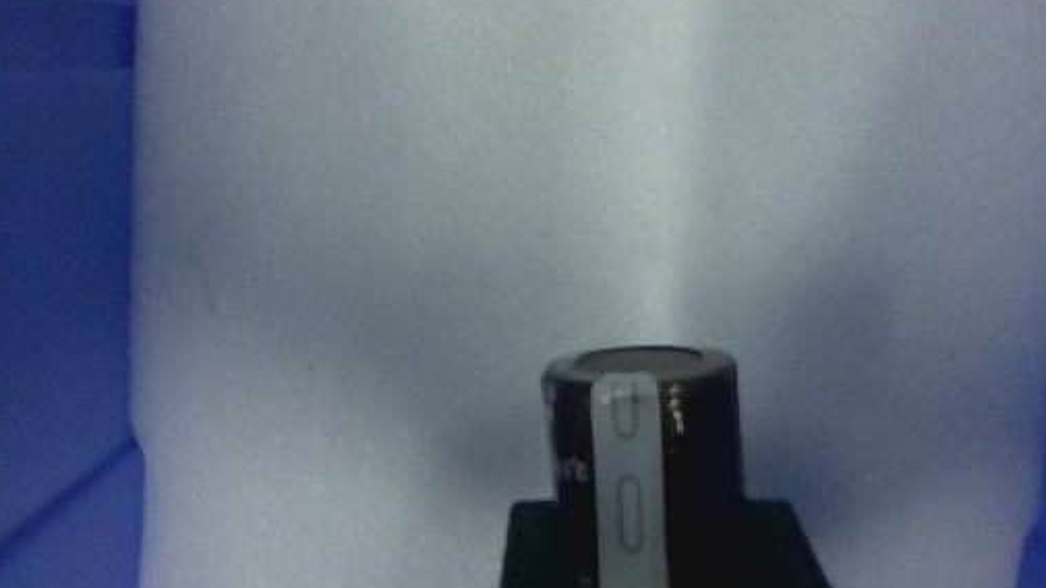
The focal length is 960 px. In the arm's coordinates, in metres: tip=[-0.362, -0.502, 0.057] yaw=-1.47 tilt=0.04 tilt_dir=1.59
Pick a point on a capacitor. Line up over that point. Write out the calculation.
Capacitor: at (641, 417)
Where the gripper would land: (651, 558)
Error right in the picture ≈ -0.002 m
Error up in the picture ≈ 0.031 m
Picture right, in the arm's axes = (cos(yaw), sin(yaw)) = (cos(-1.47), sin(-1.47)) = (0.101, -0.995)
Picture up, in the arm's axes = (-sin(yaw), cos(yaw)) = (0.995, 0.101)
Move = error right × picture right + error up × picture up = -0.002 × (0.101, -0.995) + 0.031 × (0.995, 0.101) = (0.031, 0.005) m
Goal = tip + move = (-0.362, -0.502) + (0.031, 0.005) = (-0.331, -0.497) m
Length of the move = √(0.031² + 0.005²) = 0.031 m
Already lined up (within 0.02 m)? 0.031 ≥ 0.02, so no
